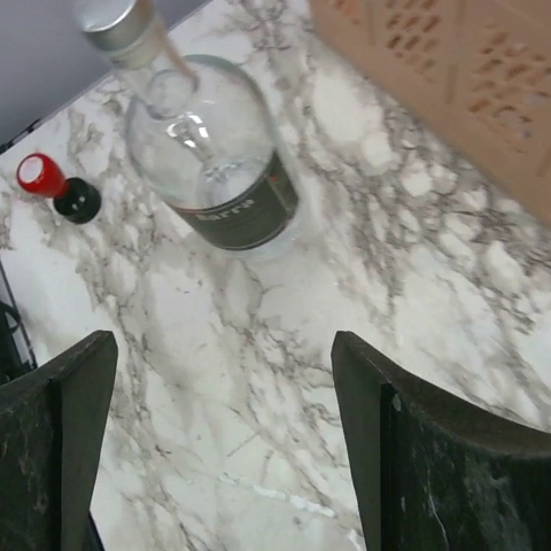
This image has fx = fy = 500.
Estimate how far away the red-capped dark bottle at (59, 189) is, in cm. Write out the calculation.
Physical size ≈ 7.9 cm
Opposite edges: (20, 163), (95, 213)
Size in pixels = √((95 − 20)² + (213 − 163)²) = 90 px
Depth = focal length × physical size ÷ size in pixels = 500 × 7.9 ÷ 90 = 43.9 cm
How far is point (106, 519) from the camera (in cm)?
39.0
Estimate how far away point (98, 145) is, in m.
0.499
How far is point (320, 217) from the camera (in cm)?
40.5
